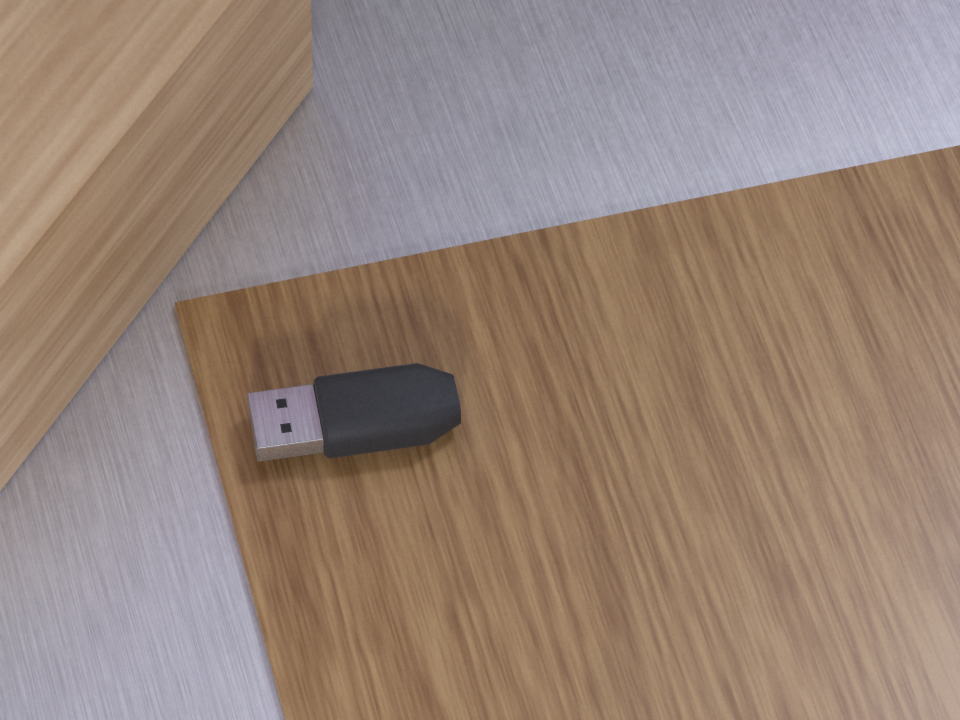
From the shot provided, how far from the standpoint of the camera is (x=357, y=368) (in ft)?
1.948

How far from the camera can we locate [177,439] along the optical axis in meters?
0.586

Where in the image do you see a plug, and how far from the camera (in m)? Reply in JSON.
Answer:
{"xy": [355, 413], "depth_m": 0.577}

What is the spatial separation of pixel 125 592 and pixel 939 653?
0.140 meters

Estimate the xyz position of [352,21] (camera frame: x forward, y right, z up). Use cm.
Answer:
(64.3, -2.5, 6.6)

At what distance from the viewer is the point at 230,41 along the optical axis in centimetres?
58.5

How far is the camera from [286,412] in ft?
1.901

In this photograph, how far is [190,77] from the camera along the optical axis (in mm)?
575

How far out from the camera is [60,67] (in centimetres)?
56.7

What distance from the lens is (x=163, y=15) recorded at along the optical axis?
22.62 inches

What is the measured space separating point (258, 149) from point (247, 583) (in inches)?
3.67

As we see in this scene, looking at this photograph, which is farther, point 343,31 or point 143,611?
point 343,31

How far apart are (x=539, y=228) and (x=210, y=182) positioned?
0.203 feet

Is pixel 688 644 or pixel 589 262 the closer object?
pixel 688 644

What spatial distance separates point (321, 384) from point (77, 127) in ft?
0.206

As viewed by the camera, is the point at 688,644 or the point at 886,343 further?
the point at 886,343

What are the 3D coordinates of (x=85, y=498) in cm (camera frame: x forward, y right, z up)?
(57.8, -6.9, -2.4)

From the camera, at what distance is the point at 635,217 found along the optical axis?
2.018 ft
